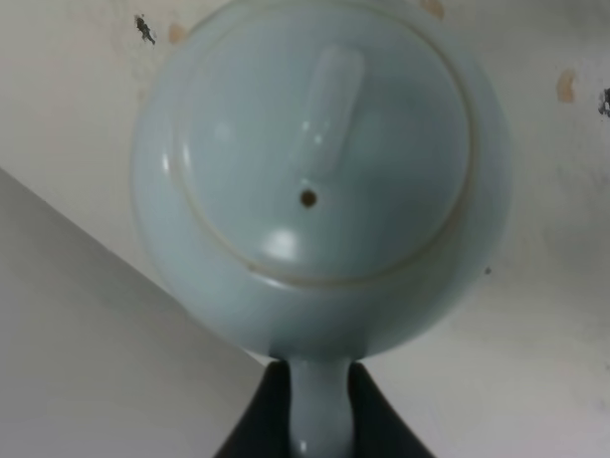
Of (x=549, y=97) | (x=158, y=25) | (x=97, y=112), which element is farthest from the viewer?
(x=97, y=112)

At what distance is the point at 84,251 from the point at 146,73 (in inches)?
7.67

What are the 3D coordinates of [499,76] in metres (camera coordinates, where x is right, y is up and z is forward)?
(0.059, 0.047, 0.187)

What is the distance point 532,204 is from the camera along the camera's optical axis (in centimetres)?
21.3

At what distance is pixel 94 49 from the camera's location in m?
0.288

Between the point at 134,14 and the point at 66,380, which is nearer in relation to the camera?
the point at 134,14

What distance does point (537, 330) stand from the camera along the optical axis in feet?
0.829

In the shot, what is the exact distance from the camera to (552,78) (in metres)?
0.178

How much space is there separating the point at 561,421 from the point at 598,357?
0.054m

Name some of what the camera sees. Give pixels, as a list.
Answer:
- teapot [315,173]

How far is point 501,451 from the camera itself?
328 mm

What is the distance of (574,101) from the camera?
17.9cm

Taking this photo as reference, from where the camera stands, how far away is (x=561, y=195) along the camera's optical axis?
0.670 feet

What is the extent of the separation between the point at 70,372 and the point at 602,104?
0.354 meters

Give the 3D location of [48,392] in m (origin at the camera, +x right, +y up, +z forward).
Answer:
(-0.165, -0.105, 0.391)

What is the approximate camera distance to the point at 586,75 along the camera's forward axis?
0.173m

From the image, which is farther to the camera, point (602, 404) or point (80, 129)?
point (80, 129)
